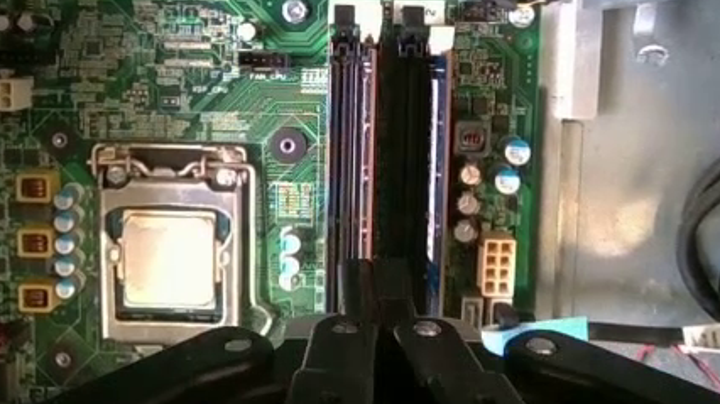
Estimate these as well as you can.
How broad is the square silver processor at 168,271 (meters)? ~0.031 m
How far does the camera sit from the square silver processor at 168,271 (meters)? ~0.217 m
